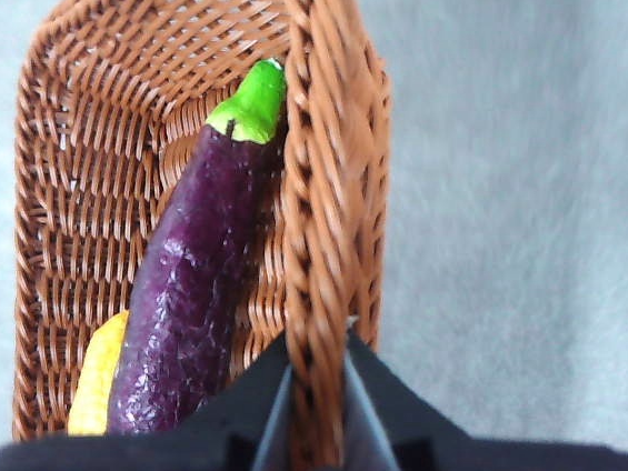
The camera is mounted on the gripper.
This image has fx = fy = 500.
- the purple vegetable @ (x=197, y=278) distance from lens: 18.9 cm
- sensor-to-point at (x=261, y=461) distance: 8.4 cm
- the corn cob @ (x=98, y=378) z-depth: 21.1 cm
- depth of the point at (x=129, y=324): 19.2 cm
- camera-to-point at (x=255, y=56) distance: 22.9 cm
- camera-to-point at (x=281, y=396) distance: 9.7 cm
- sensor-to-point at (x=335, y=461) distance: 10.7 cm
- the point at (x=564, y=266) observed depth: 24.1 cm
